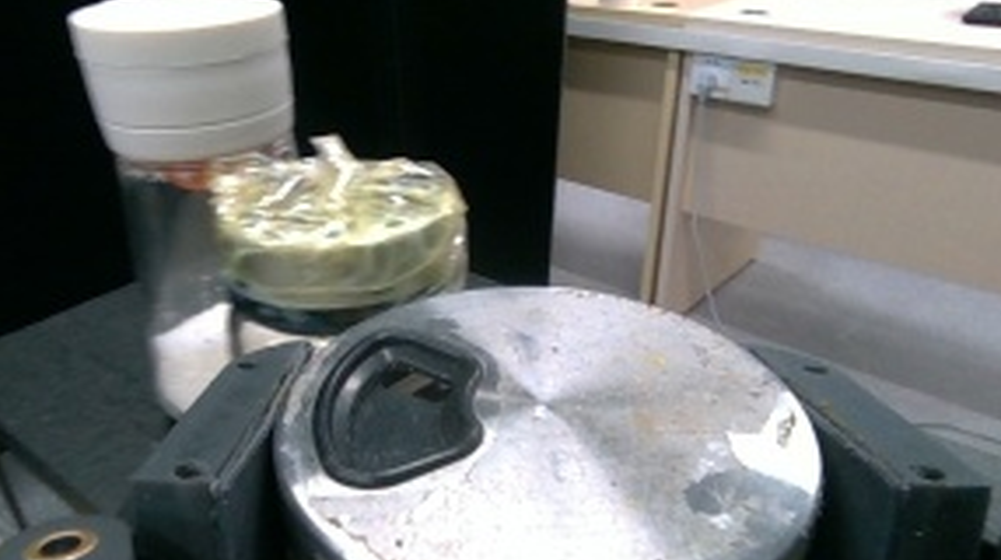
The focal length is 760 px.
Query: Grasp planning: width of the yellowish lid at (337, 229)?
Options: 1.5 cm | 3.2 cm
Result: 3.2 cm
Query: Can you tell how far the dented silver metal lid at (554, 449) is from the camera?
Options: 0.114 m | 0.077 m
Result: 0.077 m
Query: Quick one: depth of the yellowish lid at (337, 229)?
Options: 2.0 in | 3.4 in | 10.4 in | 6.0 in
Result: 6.0 in
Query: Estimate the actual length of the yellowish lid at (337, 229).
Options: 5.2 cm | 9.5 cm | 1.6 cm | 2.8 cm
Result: 5.2 cm
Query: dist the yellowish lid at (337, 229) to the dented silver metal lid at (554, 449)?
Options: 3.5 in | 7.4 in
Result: 3.5 in
